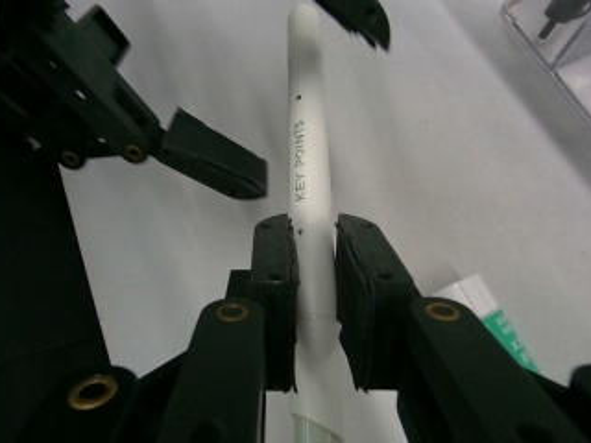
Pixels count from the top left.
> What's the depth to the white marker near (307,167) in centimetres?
9.6 centimetres
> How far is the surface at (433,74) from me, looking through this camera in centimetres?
19.7 centimetres
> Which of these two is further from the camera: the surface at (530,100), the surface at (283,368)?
The surface at (530,100)
